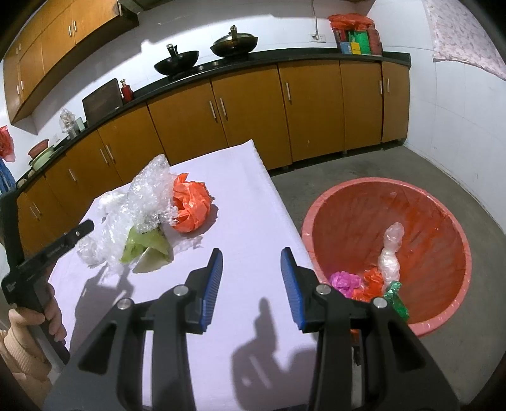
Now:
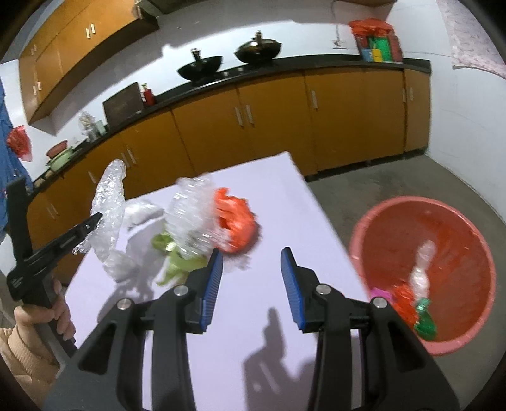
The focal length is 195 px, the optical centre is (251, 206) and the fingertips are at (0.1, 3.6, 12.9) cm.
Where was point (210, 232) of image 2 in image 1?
[163, 210]
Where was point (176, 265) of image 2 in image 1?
[132, 239]
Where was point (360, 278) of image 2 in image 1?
[310, 254]
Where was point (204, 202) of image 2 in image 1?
[161, 184]
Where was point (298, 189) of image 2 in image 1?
[257, 174]
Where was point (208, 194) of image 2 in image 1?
[164, 176]
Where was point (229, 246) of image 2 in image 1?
[182, 224]
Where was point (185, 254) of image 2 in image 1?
[140, 230]
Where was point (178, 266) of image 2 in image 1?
[134, 240]
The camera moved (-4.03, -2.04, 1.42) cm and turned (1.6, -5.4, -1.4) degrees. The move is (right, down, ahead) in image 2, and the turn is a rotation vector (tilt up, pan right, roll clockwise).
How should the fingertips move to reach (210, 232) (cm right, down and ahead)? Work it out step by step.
Same point in image 1: (163, 210)
Lens distortion: too large to triangulate
Depth by eye ≈ 24.3 cm
Right of the camera = (x - centre x) · depth / focal length = (210 - 251) · 24.3 / 195 = -5.1 cm
Down from the camera = (y - centre y) · depth / focal length = (232 - 206) · 24.3 / 195 = 3.2 cm
Offset = (right, down, depth) - fingertips = (-5.1, 3.2, 24.3) - (0.1, 3.6, 12.9) = (-5.2, -0.4, 11.4) cm
Would closing now pinch that exact spot? no
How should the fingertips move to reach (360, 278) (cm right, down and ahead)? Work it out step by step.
Same point in image 1: (310, 254)
Lens distortion: too large to triangulate
Depth by eye ≈ 18.4 cm
Right of the camera ≈ 12.2 cm
Down from the camera ≈ 8.1 cm
Offset = (right, down, depth) - fingertips = (12.2, 8.1, 18.4) - (0.1, 3.6, 12.9) = (12.1, 4.5, 5.5) cm
Would closing now pinch that exact spot? no
